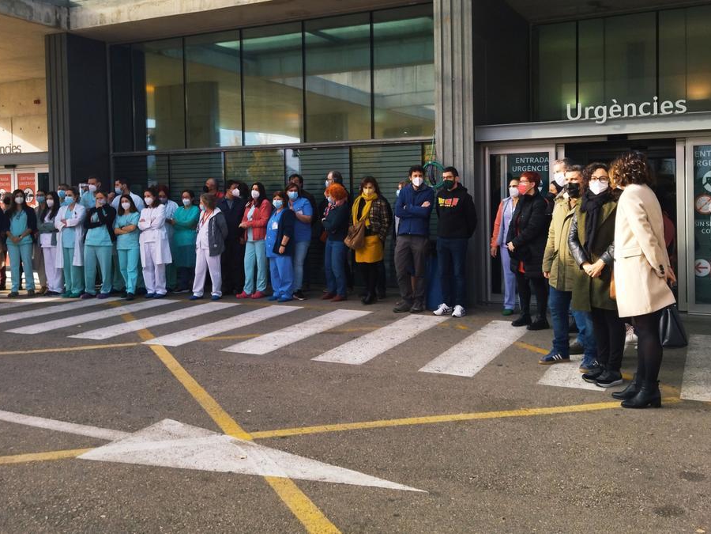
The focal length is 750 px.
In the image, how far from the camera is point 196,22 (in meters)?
14.6

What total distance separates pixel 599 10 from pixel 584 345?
334 inches

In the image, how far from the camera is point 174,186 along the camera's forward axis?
52.4 feet

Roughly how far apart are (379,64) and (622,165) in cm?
846

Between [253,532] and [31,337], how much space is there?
6.62 meters

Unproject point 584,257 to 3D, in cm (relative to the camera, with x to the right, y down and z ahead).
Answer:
(198, -8, 650)

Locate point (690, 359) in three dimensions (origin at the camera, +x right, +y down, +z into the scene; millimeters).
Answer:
(3471, 957, 7816)

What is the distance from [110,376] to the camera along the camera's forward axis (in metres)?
7.16

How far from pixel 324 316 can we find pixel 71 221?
549cm

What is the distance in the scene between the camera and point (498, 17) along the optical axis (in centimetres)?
1282

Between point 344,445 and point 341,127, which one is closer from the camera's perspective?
point 344,445

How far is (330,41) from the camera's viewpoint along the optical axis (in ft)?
46.6

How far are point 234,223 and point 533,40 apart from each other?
21.6 feet

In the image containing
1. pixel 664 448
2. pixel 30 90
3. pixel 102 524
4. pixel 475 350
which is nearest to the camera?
pixel 102 524

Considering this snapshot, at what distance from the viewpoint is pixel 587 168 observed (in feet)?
22.1

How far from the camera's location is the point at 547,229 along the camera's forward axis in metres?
9.19

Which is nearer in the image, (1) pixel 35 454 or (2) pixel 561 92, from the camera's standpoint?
(1) pixel 35 454

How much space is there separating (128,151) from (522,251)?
10326 millimetres

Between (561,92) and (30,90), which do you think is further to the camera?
(30,90)

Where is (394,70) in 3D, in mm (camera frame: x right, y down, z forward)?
(701, -3527, 13532)

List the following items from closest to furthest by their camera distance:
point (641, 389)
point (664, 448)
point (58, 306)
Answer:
point (664, 448)
point (641, 389)
point (58, 306)

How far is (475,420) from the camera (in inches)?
225

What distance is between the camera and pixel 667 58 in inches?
517
